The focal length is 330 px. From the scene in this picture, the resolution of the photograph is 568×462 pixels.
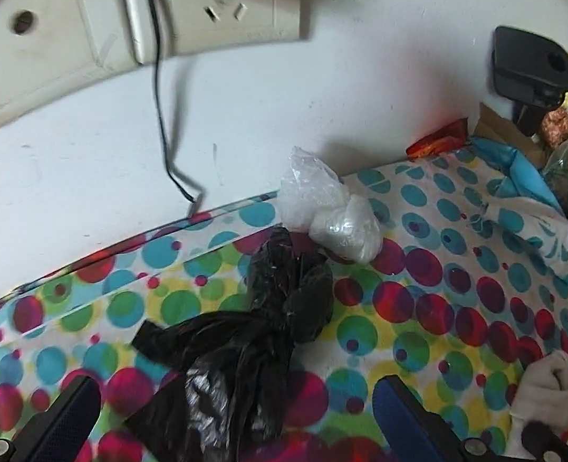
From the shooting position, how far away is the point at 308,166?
0.193 m

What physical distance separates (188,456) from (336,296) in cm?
12.1

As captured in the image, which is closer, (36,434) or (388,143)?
(36,434)

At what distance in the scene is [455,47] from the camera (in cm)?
22.1

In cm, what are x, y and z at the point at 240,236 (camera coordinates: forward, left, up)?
(21.2, 2.9, -0.3)

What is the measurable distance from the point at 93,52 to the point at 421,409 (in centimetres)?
18.0

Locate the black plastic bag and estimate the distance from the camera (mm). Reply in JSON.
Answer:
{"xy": [233, 349], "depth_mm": 123}

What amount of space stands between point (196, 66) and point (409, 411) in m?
0.173

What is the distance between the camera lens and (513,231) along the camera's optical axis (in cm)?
21.4

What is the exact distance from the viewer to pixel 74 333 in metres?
0.157

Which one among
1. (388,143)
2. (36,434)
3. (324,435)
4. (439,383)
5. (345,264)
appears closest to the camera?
(36,434)

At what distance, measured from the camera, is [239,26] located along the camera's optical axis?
0.446 ft

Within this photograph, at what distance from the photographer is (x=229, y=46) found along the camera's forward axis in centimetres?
14.9

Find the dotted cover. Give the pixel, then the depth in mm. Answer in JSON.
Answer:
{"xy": [423, 307], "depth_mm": 190}

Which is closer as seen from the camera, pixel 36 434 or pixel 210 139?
pixel 36 434

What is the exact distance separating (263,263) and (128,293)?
9.0cm

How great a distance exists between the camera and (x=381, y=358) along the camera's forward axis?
16.6 cm

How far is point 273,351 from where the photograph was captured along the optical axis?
12.9 cm

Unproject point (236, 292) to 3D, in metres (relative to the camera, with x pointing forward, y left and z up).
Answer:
(0.186, 0.028, -0.036)
